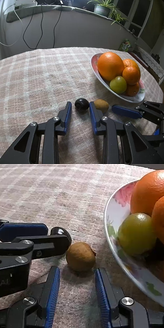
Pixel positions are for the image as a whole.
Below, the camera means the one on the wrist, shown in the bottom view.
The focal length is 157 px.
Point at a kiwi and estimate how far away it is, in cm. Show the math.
Position in the image: (80, 256)
Edges: (80, 241), (80, 271)
Apparent size = 271 - 241 = 30 px
True size ≈ 2.6 cm
Distance = focal length · true size / apparent size = 157 · 2.6 / 30 = 13.6 cm
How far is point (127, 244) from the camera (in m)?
0.111
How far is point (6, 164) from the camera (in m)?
0.341
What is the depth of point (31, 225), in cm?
15.1
